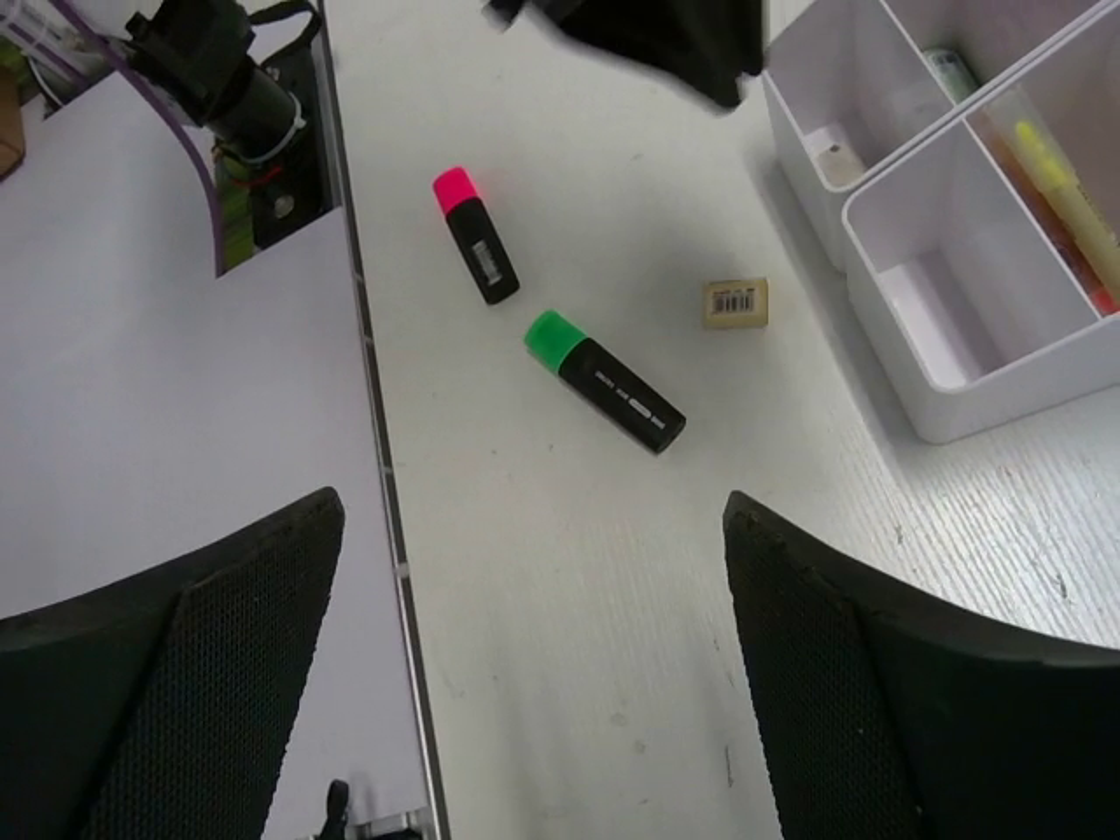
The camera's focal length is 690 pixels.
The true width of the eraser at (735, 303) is three centimetres.
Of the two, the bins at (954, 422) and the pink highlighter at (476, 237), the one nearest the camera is the bins.
